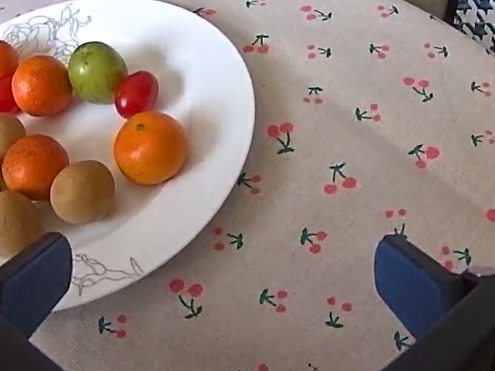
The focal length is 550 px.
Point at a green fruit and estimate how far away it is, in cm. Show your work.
Location: (97, 68)
Edges: (80, 97), (109, 46)
Size in the image = √((109 − 80)² + (97 − 46)²) = 59 px
Real size ≈ 2.9 cm
Depth = focal length × real size ÷ size in the image = 550 × 2.9 ÷ 59 = 27.0 cm
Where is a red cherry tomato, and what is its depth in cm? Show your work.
Location: (134, 98)
Edges: (113, 102), (158, 84)
Size in the image = √((158 − 113)² + (102 − 84)²) = 48 px
Real size ≈ 2.3 cm
Depth = focal length × real size ÷ size in the image = 550 × 2.3 ÷ 48 = 26.4 cm
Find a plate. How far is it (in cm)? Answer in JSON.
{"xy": [203, 78], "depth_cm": 27.8}
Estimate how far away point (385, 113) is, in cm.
26.1
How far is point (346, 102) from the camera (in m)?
0.27
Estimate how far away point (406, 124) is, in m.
0.26
